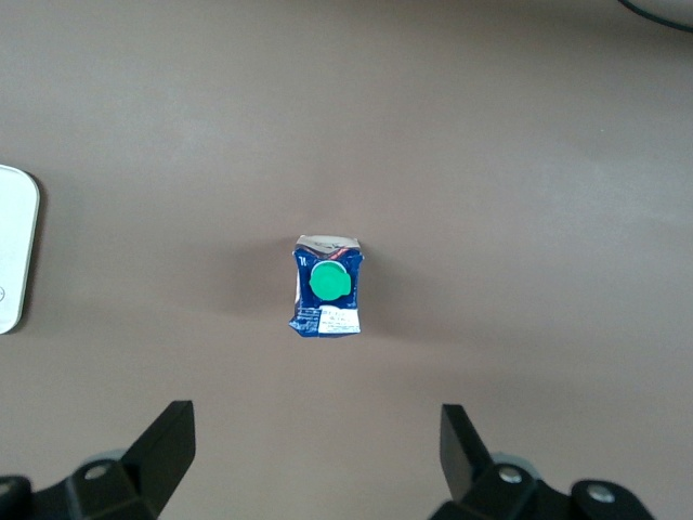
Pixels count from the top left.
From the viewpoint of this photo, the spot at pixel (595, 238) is 0.555 metres away.
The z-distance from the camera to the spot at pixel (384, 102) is 0.531 metres.
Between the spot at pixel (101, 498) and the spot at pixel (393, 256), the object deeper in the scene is the spot at pixel (393, 256).
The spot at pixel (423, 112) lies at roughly 0.533 metres from the camera.
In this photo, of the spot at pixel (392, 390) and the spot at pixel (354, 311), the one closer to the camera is the spot at pixel (354, 311).
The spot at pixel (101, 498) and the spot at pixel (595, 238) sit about 0.605 metres from each other.
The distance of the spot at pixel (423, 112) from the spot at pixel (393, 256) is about 0.188 metres.
